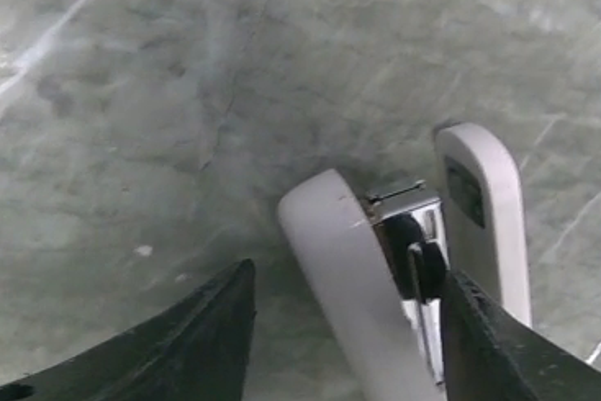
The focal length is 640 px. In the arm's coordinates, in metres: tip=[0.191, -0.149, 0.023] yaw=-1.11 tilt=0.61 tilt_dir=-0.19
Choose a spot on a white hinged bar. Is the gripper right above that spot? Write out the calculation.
White hinged bar: at (366, 331)
Spot straight below the gripper: (345, 278)
Gap right in the picture ≈ 0.000 m
Gap up in the picture ≈ -0.007 m
Picture right, in the arm's axes = (cos(yaw), sin(yaw)) = (cos(-1.11), sin(-1.11)) = (0.445, -0.896)
Picture up, in the arm's axes = (-sin(yaw), cos(yaw)) = (0.896, 0.445)
Move = gap right × picture right + gap up × picture up = 0.000 × (0.445, -0.896) + (-0.007) × (0.896, 0.445) = (-0.006, -0.003) m
Target = tip + move = (0.191, -0.149) + (-0.006, -0.003) = (0.185, -0.152) m
Length of the move = √((-0.006)² + (-0.003)²) = 0.007 m
Lined up (within 0.02 m)? 0.007 < 0.02, so yes
